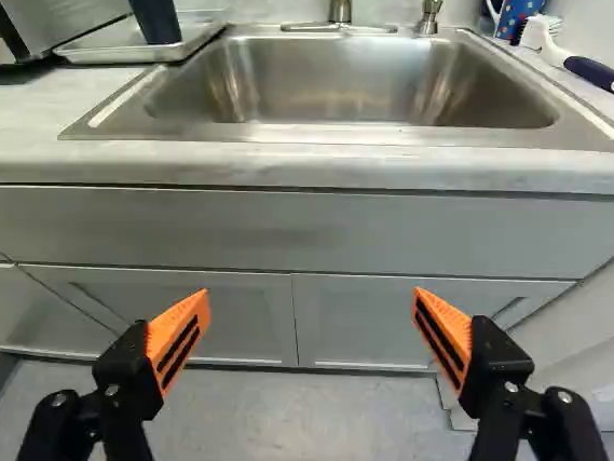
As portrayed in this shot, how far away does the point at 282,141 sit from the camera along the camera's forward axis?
268mm

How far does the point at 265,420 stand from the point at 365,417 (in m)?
0.32

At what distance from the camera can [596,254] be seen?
340 mm

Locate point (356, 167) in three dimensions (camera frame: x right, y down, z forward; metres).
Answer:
(0.048, -0.060, 0.253)

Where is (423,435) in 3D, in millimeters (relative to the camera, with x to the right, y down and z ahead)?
(364, 642, 778)

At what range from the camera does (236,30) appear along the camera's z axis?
0.60m

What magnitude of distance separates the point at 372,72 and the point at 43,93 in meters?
0.61

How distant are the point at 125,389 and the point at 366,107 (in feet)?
2.31

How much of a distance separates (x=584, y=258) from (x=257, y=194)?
0.45 meters

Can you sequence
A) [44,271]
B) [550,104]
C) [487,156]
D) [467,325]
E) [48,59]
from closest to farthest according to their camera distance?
[467,325]
[487,156]
[550,104]
[44,271]
[48,59]

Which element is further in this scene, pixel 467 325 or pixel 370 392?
pixel 370 392

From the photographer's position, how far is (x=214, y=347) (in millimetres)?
748

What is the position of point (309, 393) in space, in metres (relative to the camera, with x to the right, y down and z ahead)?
(0.006, 0.552, 0.855)

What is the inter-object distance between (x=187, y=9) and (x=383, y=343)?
985 millimetres

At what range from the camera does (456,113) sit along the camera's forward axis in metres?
0.56

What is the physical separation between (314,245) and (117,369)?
0.867 ft

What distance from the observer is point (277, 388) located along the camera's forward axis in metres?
0.86

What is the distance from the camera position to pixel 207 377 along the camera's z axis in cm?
88.6

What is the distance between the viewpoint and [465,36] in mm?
570

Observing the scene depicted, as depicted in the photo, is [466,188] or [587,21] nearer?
[466,188]

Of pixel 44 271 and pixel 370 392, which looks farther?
pixel 370 392

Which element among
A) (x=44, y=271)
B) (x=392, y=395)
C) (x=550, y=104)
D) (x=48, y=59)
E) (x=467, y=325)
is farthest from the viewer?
(x=392, y=395)

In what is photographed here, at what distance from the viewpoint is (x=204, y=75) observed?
1.618ft
